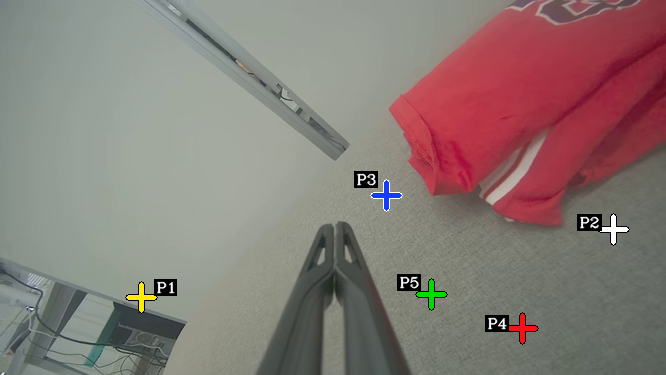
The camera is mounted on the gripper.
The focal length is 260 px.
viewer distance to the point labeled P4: 0.149 meters
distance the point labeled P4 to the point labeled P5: 0.063 meters
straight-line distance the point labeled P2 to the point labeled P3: 0.194 meters
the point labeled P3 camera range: 0.306 meters
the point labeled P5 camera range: 0.201 meters
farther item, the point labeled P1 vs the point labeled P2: the point labeled P1
